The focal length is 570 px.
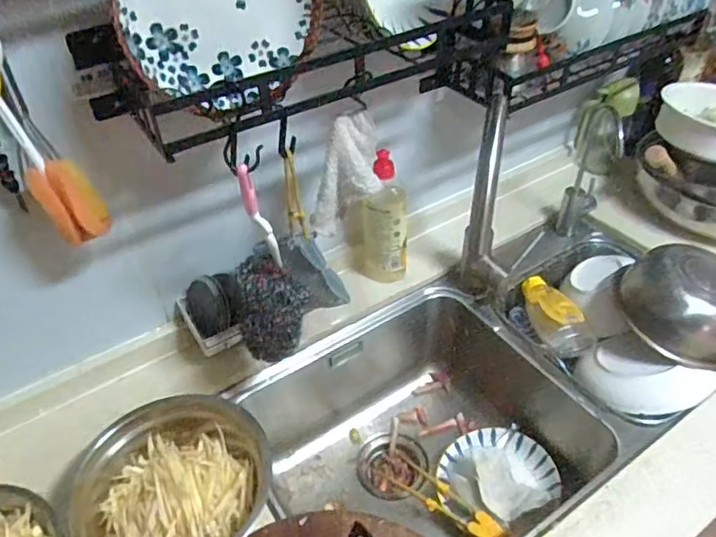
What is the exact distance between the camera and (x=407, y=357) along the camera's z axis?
3.352 feet

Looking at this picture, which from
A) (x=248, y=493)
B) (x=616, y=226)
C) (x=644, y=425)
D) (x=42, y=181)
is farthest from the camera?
(x=616, y=226)

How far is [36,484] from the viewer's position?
71.7cm

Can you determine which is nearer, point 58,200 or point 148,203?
point 58,200

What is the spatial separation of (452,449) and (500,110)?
1.697ft

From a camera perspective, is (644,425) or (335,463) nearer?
(644,425)

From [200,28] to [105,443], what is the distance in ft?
1.466

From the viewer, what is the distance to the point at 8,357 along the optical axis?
2.392ft

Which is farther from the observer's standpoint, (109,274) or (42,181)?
(109,274)

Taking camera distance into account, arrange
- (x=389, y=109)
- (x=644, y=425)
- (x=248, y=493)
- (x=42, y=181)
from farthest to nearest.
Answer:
(x=389, y=109) > (x=644, y=425) > (x=248, y=493) > (x=42, y=181)

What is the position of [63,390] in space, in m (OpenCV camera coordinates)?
(-0.391, 0.162, 0.761)

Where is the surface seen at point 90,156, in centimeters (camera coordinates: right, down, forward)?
(-29.3, -12.3, 62.7)

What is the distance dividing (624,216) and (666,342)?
0.890 feet

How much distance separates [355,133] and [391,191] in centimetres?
17.5

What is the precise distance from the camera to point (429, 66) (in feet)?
2.628

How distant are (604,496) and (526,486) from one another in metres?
0.195

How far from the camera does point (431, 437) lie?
932 mm

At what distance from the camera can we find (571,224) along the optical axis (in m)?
0.987

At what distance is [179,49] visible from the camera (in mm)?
525

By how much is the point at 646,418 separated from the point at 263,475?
0.499 metres

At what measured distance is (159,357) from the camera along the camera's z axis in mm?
797

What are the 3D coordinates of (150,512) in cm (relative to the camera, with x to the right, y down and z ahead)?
(-21.2, 25.0, 58.7)

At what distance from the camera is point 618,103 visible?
3.397ft
